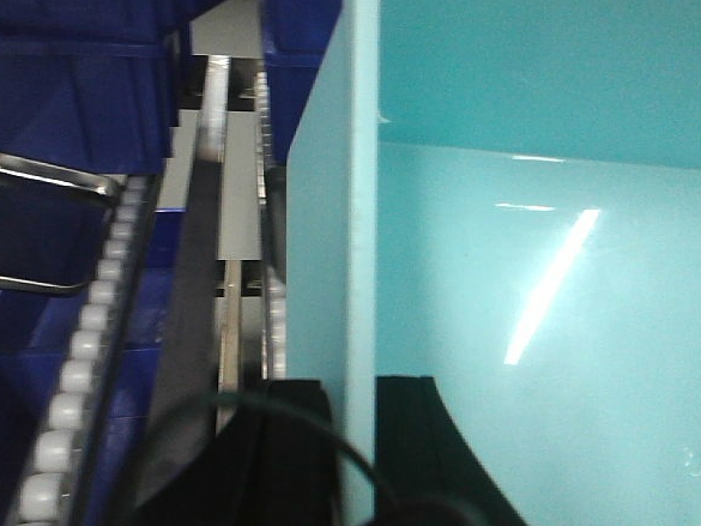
Locate a roller track with one point.
x=86, y=357
Does this frame include the pale blue bin?
yes
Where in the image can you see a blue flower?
no blue flower in view
Distance, the point at x=68, y=387 to the point at x=514, y=47? A rough figure will do.
about 441 mm
Of the two, the point at x=451, y=245 and the point at x=336, y=197, which one is farther back?
the point at x=451, y=245
